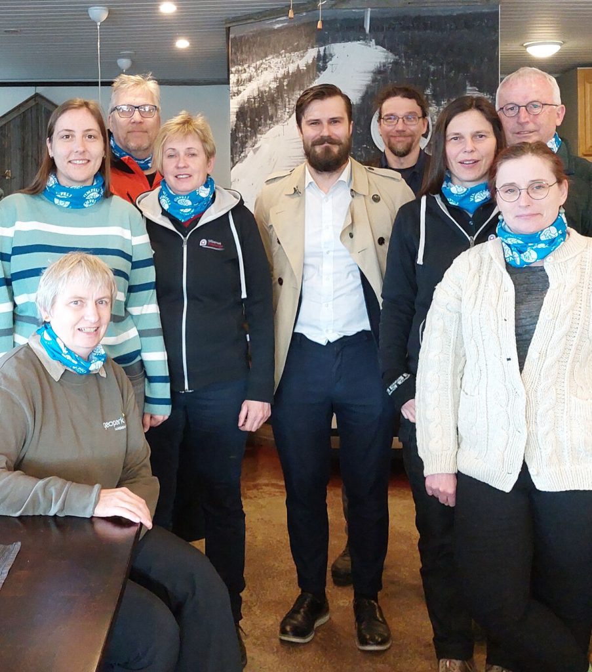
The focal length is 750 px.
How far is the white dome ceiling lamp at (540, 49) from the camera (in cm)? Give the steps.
Edge pixels: (523, 46), (562, 43)
Actual size ≈ 30.9 cm
Size in pixels = √((562 − 523)² + (46 − 43)²) = 39 px
Distance from the camera = focal length × actual size ÷ size in pixels = 750 × 30.9 ÷ 39 = 594.2 cm
